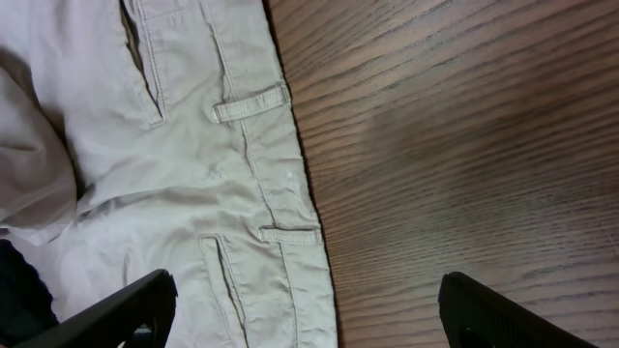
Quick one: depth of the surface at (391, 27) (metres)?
0.18 m.
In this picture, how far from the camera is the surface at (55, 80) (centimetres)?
29 cm.
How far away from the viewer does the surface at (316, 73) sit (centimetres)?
20 cm.
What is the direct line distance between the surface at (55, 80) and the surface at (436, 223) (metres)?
0.36 m.
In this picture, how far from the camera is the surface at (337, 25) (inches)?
7 in.
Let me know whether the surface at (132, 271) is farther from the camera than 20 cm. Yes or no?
Yes.
